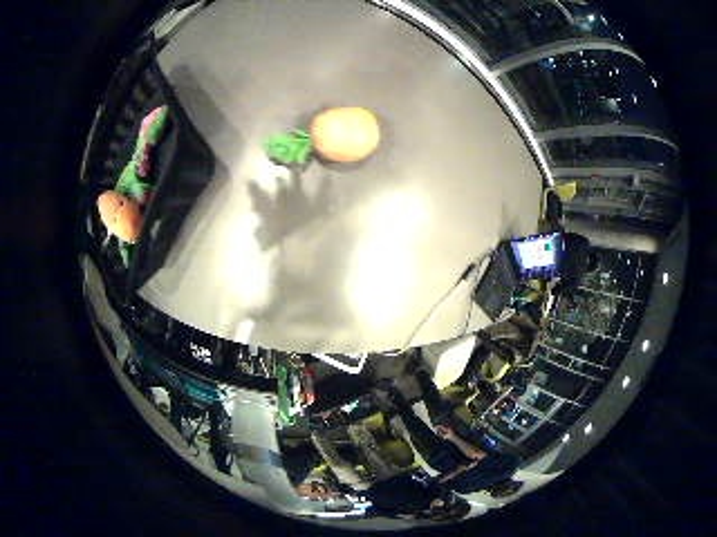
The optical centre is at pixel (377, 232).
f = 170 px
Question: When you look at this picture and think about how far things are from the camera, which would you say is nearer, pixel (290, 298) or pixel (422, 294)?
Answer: Pixel (290, 298).

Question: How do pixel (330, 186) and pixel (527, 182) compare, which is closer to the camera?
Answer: Pixel (330, 186).

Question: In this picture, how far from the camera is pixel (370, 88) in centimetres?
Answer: 29.6 centimetres.

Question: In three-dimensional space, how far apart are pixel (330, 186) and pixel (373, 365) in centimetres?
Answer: 155.8 centimetres.

